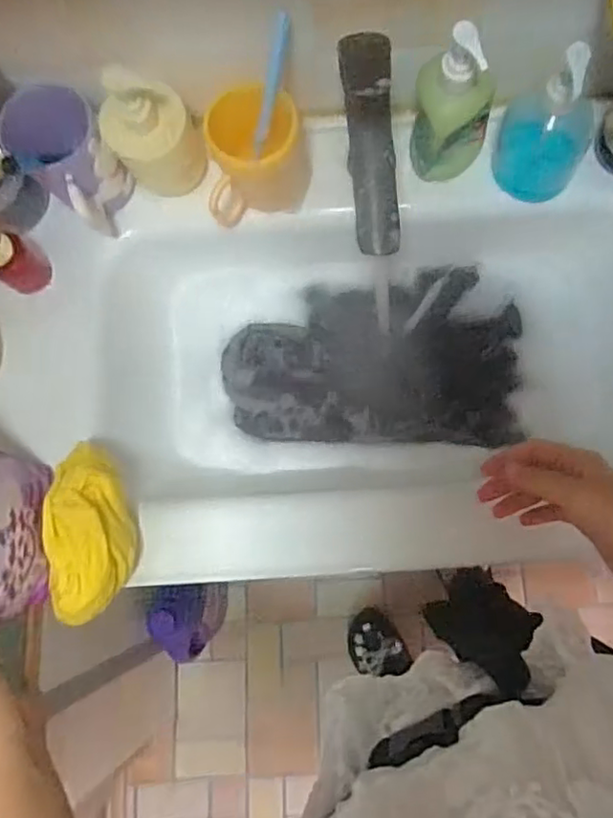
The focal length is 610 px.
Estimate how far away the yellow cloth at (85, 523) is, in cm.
54.8
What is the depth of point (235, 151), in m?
0.578
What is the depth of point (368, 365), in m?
0.688
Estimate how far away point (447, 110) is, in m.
0.540
